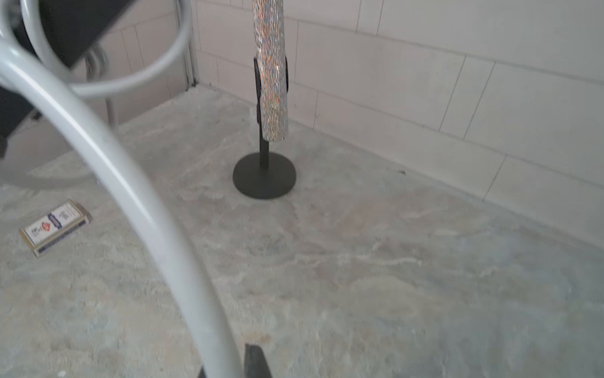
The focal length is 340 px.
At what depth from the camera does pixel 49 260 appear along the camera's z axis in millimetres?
456

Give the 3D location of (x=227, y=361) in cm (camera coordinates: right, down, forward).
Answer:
(-1.4, 3.0, 6.3)

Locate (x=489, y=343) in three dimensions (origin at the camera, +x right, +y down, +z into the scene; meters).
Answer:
(0.202, 0.160, 0.442)

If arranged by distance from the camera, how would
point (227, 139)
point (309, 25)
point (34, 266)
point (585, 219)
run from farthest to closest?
point (227, 139) → point (309, 25) → point (585, 219) → point (34, 266)

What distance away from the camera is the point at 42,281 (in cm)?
43.1

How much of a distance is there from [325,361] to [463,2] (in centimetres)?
46.3

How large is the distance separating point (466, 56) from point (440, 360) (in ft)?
1.23

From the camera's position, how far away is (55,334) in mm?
385

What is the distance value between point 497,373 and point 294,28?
1.865ft

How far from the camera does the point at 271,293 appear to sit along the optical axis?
0.46 metres

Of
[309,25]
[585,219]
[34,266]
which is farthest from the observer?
[309,25]

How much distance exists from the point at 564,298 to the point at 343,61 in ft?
1.43

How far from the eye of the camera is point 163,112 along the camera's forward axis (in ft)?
2.49

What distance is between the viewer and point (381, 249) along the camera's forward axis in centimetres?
52.3

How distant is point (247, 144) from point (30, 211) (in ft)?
1.38

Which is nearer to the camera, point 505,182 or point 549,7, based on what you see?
point 549,7

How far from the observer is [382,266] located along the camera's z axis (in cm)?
50.1

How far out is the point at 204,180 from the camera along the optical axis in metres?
0.60

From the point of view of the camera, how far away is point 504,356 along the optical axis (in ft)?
1.42

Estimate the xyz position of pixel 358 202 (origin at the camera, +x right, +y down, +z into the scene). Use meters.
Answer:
(0.084, 0.020, 0.585)

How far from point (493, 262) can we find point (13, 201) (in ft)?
2.56

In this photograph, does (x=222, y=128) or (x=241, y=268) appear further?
(x=222, y=128)

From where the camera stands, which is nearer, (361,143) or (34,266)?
(34,266)
